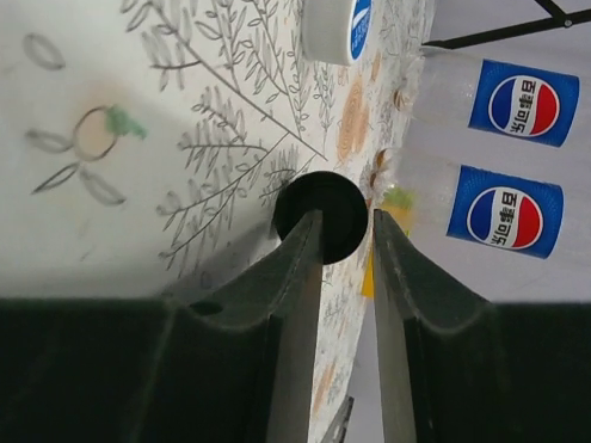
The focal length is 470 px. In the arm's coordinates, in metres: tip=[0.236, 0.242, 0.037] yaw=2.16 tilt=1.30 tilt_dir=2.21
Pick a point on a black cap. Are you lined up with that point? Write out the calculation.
Black cap: pixel (328, 198)
Where the gripper would land if lowered vertically: (348, 221)
Offset right in the picture: about 0.003 m
Offset up in the picture: about 0.006 m
Picture right, in the arm's axes = (cos(yaw), sin(yaw)) = (cos(2.16), sin(2.16)) = (-0.556, 0.831)
Picture up, in the arm's axes = (-sin(yaw), cos(yaw)) = (-0.831, -0.556)
Move = offset right * picture right + offset up * picture up = 0.003 * (-0.556, 0.831) + 0.006 * (-0.831, -0.556) = (-0.007, -0.001) m
New position = tip + move = (0.236, 0.242) + (-0.007, -0.001) = (0.229, 0.241) m
Length of the move = sqrt((-0.007)^2 + (-0.001)^2) = 0.007 m
Lined up (within 0.02 m)? 0.007 < 0.02, so yes
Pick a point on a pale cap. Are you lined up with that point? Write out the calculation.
Pale cap: pixel (338, 19)
Where the gripper would land if lowered vertically: (348, 221)
Offset right in the picture: about 0.034 m, after correcting for the viewing angle (in raw pixels, the point is left of the landing spot)
Offset up in the picture: about 0.049 m
Picture right, in the arm's axes = (cos(yaw), sin(yaw)) = (cos(2.16), sin(2.16)) = (-0.556, 0.831)
Picture up, in the arm's axes = (-sin(yaw), cos(yaw)) = (-0.831, -0.556)
Move = offset right * picture right + offset up * picture up = 0.034 * (-0.556, 0.831) + 0.049 * (-0.831, -0.556) = (-0.060, 0.001) m
New position = tip + move = (0.236, 0.242) + (-0.060, 0.001) = (0.176, 0.243) m
Length of the move = sqrt((-0.060)^2 + 0.001^2) = 0.060 m
Lined up (within 0.02 m)? 0.060 >= 0.02, so no
